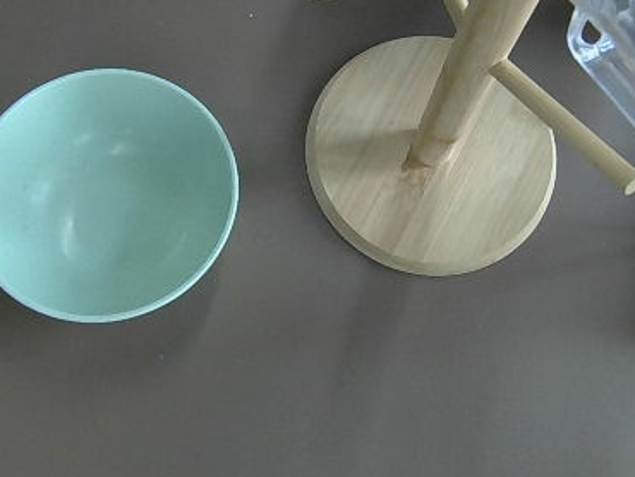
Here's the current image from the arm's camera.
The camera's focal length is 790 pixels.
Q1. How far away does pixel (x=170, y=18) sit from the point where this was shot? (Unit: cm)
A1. ~49.0 centimeters

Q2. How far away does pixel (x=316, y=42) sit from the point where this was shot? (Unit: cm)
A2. ~49.1 centimeters

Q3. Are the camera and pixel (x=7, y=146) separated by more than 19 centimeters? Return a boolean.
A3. true

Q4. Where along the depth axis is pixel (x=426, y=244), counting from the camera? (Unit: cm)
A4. ~44.9 centimeters

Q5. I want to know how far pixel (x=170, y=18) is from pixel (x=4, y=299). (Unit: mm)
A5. ~194 millimeters

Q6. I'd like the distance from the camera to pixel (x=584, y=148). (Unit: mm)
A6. ~308 millimeters

